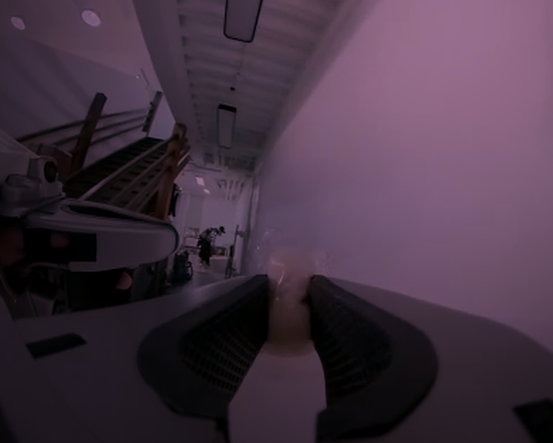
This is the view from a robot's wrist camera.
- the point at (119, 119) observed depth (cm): 304.7
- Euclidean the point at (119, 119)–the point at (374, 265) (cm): 434.4
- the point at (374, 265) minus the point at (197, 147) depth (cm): -306.3
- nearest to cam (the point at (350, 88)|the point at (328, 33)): point at (350, 88)
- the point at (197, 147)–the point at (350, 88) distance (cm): 348.0
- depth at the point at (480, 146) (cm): 27.5
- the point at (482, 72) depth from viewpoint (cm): 23.4
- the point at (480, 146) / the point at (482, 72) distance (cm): 15.1
